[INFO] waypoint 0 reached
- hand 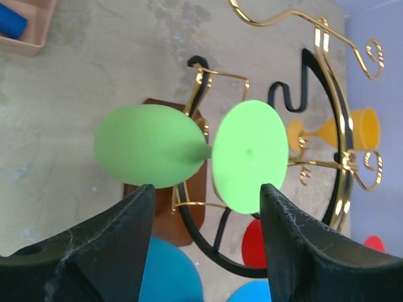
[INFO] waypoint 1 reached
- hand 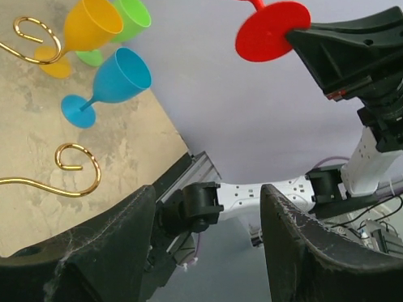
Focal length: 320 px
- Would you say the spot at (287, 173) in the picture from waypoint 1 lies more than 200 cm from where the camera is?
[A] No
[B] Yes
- A
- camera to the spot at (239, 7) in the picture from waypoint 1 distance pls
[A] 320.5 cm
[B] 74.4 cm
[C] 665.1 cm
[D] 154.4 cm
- B
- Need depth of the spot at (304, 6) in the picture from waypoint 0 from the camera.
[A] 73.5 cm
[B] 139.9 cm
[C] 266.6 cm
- A
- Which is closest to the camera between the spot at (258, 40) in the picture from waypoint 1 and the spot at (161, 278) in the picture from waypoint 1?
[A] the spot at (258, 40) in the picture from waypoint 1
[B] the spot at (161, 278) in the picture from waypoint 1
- A
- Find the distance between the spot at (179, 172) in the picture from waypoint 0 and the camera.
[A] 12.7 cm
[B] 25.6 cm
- B
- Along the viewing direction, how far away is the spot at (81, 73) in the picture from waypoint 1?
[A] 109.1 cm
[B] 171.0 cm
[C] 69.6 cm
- C
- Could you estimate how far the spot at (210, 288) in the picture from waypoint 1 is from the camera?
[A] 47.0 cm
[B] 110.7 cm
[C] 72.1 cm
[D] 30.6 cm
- C
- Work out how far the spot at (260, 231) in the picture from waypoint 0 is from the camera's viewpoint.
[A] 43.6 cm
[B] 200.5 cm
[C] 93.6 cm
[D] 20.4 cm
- A
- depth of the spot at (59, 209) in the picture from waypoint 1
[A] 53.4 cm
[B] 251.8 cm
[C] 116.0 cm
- A
